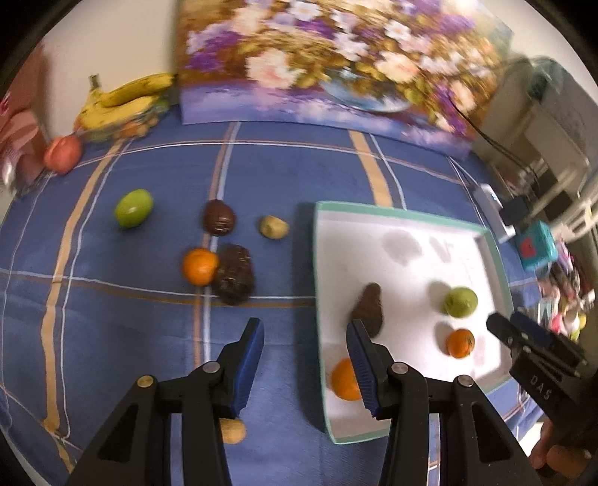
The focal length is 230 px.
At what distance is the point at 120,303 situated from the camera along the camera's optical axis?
0.180m

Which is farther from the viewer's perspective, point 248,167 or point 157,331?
point 248,167

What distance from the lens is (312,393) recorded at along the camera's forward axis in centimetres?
18.1

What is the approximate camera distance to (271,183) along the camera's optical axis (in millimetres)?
266

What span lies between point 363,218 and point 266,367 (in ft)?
0.622

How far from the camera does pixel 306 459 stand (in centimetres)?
15.1

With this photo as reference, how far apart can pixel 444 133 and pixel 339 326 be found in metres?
0.436

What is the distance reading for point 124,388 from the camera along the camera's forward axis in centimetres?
14.6

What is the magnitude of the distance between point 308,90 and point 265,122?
9.0 cm

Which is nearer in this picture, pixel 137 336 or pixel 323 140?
pixel 137 336

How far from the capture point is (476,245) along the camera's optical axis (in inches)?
11.46

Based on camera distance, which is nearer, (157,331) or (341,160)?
(157,331)

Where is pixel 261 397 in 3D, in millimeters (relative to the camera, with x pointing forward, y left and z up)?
(173, 36, -117)

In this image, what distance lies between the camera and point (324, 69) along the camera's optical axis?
0.261m

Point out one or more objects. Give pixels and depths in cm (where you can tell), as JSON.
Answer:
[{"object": "green fruit", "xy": [133, 208], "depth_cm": 19.9}, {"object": "small yellowish fruit", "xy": [274, 227], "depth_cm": 22.4}, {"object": "green mango", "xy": [461, 302], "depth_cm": 20.6}, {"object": "red fruit", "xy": [62, 154]}, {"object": "dark avocado", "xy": [368, 310], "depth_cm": 19.2}]

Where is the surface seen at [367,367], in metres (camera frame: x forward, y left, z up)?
(0.079, -0.025, -0.040)

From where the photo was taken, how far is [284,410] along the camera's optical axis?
171 mm

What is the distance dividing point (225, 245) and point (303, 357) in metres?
0.135
